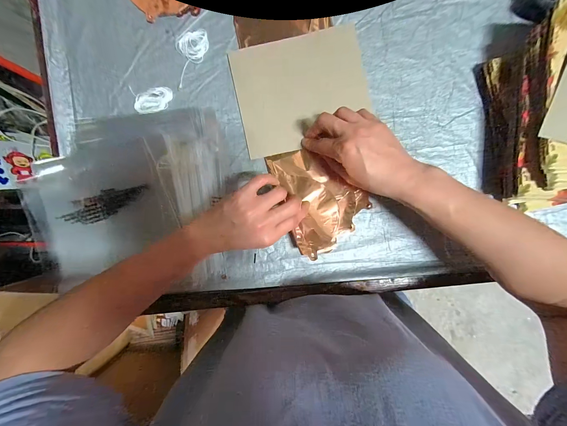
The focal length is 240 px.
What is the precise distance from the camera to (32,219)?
0.35 meters

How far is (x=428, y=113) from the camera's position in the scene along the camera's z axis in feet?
1.15

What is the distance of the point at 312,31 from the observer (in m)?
0.36

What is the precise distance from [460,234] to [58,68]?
61.0 centimetres

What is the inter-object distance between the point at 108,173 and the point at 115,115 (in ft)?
0.32

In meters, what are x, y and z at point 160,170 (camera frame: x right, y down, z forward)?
(-0.181, -0.062, 0.349)

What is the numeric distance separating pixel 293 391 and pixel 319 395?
21mm

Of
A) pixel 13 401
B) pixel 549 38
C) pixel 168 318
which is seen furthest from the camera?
pixel 168 318

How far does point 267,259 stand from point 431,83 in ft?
1.16

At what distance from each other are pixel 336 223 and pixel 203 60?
0.32m

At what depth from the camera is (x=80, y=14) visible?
37.6 cm

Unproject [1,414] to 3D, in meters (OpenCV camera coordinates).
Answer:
(-0.217, 0.155, 0.183)

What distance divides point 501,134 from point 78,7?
26.05 inches

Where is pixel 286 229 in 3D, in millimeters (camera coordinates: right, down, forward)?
(4, 21, 309)

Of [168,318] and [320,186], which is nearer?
[320,186]

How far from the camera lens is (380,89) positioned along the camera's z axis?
0.35 metres

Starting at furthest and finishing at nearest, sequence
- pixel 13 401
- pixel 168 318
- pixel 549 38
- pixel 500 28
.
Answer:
pixel 168 318 > pixel 500 28 > pixel 549 38 > pixel 13 401

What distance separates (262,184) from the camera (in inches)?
11.47

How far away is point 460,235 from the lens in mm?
261

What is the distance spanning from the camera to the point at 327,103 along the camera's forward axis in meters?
0.36

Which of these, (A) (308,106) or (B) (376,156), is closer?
(B) (376,156)

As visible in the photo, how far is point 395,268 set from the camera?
35.0 cm

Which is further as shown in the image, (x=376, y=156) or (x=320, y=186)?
(x=320, y=186)
